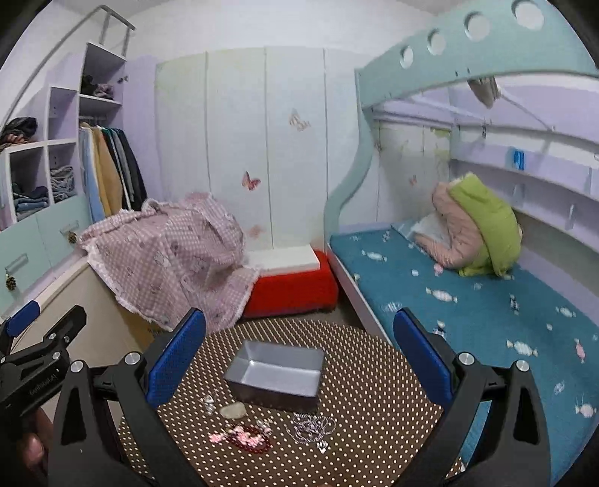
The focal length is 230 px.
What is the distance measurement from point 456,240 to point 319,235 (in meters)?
0.957

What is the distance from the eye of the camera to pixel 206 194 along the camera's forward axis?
137.4 centimetres

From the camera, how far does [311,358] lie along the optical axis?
0.360 m

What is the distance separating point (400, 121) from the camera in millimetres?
1419

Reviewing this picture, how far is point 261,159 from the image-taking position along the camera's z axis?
1.438 metres

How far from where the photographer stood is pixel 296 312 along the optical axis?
1491 mm

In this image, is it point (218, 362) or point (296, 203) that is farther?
point (296, 203)

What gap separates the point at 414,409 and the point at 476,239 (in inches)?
42.63

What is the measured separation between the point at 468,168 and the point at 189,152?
2063mm

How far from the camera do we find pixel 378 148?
1505 millimetres

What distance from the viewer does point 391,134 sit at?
4.832 feet

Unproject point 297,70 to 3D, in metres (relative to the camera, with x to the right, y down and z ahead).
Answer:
(-0.015, -1.149, 1.231)

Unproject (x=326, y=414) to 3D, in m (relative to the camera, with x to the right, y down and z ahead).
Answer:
(0.042, 0.268, 0.291)

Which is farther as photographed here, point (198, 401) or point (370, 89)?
point (370, 89)

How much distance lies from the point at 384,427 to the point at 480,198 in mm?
1314

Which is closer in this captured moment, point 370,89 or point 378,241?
point 370,89

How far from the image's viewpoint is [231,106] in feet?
4.152

